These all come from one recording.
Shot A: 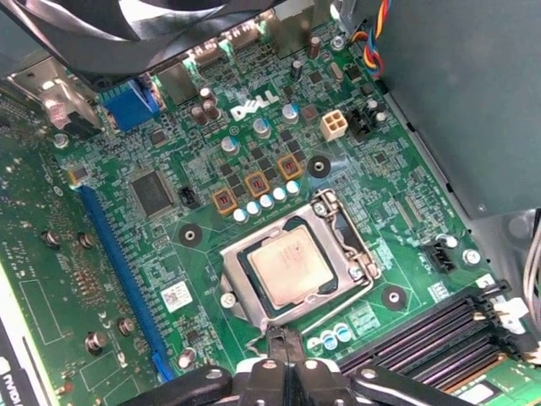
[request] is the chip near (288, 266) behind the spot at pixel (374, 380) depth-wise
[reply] yes
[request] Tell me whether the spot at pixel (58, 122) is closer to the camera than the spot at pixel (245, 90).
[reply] yes
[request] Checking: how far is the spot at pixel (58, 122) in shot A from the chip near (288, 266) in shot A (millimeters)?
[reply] 129 mm
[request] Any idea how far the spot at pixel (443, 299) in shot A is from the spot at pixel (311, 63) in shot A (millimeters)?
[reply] 141 mm
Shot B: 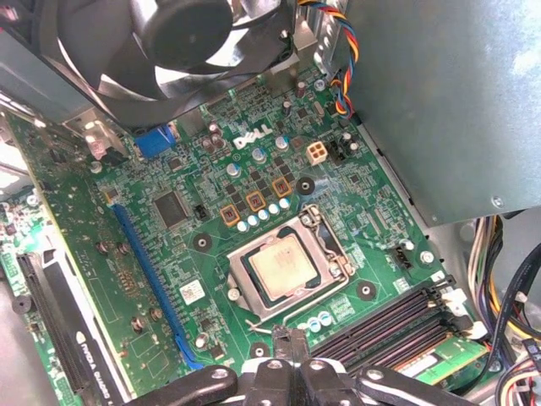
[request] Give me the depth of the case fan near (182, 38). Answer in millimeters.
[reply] 125 mm
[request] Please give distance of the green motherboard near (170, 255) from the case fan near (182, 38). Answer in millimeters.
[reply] 132 mm
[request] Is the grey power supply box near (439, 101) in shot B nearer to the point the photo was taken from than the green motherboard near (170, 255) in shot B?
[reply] yes
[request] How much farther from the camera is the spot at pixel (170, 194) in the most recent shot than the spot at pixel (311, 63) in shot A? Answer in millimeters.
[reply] 32 mm
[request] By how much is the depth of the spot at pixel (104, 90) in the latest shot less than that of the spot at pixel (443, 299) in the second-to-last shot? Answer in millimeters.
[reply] 24 mm
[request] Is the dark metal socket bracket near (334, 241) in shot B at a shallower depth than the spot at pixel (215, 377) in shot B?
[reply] no
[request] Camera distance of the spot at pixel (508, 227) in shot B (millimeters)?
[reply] 222 mm
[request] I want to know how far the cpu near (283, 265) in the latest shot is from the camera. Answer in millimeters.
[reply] 204 mm
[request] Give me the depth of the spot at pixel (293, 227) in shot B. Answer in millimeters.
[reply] 210 mm
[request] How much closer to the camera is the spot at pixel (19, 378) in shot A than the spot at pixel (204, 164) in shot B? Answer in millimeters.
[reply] 128 mm
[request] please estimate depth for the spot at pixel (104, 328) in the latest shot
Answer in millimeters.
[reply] 135 mm
